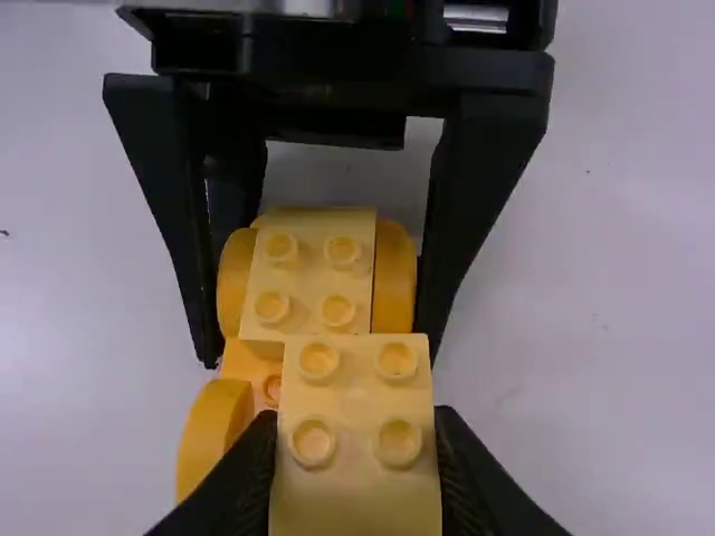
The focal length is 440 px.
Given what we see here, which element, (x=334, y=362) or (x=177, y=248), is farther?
(x=177, y=248)

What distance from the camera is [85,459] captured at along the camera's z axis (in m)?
0.132

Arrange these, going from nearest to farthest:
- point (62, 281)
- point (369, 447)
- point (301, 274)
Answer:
1. point (369, 447)
2. point (301, 274)
3. point (62, 281)

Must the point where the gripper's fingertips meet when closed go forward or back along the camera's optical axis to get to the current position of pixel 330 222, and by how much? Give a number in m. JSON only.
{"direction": "forward", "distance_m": 0.021}

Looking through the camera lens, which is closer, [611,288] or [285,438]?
[285,438]

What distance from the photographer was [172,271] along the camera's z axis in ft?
0.521

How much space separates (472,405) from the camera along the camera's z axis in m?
0.135

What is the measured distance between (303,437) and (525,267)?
10.3 cm

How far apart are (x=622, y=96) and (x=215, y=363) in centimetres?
19.7

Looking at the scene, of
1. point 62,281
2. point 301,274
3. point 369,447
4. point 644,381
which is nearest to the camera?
point 369,447

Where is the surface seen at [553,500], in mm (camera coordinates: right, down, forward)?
(55, 65, 123)

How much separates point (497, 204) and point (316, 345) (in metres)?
0.052

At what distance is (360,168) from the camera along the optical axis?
0.176 m

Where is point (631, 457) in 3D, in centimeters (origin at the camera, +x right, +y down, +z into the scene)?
(8.0, 5.4, 12.8)

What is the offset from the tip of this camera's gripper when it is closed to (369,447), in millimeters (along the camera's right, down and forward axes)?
(1, 0, -8)

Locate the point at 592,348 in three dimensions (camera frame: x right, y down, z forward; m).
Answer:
(0.076, 0.025, 0.142)

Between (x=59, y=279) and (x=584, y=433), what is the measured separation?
18.5 centimetres

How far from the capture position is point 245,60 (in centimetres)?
9.3

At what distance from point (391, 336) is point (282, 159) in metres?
0.108

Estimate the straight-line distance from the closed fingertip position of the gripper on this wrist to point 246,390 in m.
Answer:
0.030

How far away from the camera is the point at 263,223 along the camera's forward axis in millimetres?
118

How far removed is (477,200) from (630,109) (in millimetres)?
132

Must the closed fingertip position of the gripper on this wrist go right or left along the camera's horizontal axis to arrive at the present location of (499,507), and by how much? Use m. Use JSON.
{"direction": "right", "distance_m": 0.017}

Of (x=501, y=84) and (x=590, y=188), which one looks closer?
(x=501, y=84)

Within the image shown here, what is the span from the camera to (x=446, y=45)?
93 mm

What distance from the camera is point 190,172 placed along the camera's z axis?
106 mm

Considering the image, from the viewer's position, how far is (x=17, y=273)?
0.160 meters
